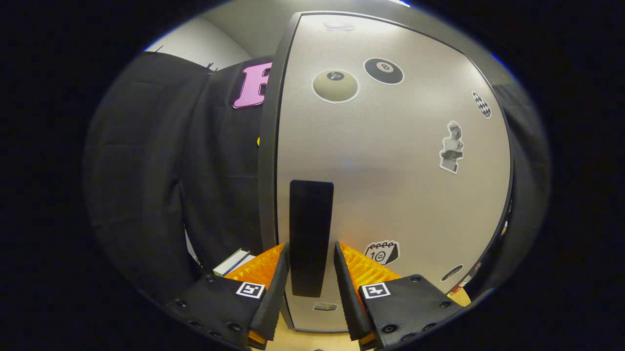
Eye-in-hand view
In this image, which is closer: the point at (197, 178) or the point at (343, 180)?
point at (343, 180)
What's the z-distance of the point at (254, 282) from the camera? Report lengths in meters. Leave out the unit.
0.069
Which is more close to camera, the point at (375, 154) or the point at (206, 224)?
point at (375, 154)
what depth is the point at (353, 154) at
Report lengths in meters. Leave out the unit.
0.133
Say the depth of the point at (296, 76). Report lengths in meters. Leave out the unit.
0.128
